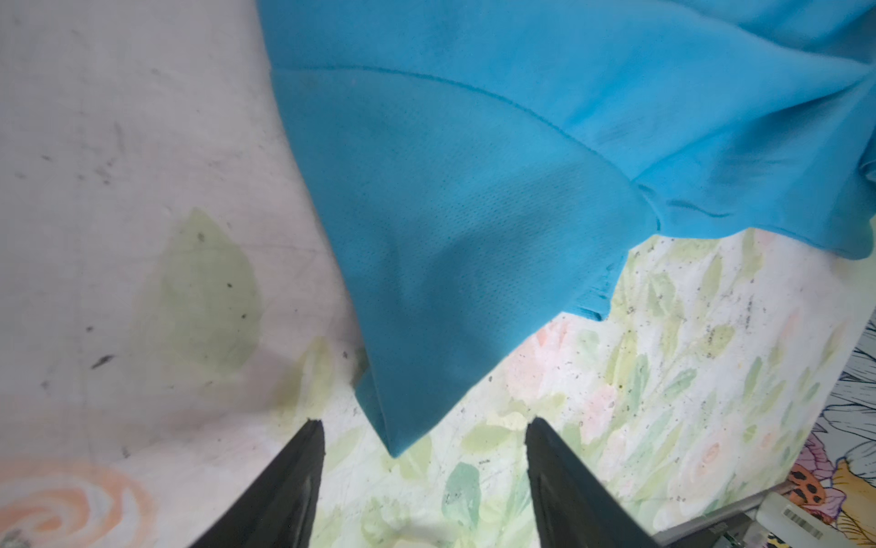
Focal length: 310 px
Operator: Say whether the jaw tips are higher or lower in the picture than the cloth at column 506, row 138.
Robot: lower
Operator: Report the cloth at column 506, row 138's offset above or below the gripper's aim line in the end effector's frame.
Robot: up 7.7 centimetres
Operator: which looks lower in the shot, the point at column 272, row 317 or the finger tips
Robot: the finger tips
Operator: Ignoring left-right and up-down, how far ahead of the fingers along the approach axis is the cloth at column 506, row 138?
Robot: 4.3 centimetres
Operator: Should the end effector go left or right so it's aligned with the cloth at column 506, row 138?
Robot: right
